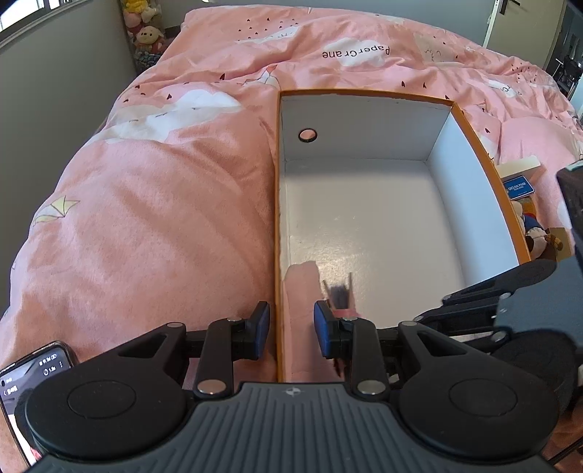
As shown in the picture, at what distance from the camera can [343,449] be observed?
41 millimetres

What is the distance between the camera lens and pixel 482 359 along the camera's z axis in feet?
0.197

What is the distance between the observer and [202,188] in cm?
20.1

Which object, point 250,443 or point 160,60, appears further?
point 160,60

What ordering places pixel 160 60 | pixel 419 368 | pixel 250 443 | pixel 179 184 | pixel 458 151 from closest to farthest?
pixel 250 443
pixel 419 368
pixel 179 184
pixel 458 151
pixel 160 60

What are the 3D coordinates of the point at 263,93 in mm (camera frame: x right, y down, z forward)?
(-47, -238, 384)

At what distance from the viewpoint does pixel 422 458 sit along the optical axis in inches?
1.39

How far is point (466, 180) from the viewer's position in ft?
0.877

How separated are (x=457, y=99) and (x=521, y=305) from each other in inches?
23.07

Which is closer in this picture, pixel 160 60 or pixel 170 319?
pixel 170 319

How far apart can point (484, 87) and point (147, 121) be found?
82.4cm

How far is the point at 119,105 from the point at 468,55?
1110mm

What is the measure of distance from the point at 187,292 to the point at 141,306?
0.028 m

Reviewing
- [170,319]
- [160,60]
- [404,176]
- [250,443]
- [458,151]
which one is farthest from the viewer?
[160,60]

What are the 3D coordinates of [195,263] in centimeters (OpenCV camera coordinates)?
(-6.0, 1.3, 15.9)

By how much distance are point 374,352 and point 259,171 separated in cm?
22.2

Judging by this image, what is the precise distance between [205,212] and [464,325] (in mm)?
185

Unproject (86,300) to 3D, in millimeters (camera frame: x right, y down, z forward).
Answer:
(-118, 33, 119)

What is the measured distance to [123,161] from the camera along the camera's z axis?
209mm

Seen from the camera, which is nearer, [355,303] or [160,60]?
[355,303]

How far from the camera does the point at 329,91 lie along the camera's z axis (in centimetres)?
25.3

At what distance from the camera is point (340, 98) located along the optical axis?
0.261 m

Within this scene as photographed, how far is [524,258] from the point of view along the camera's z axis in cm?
18.0
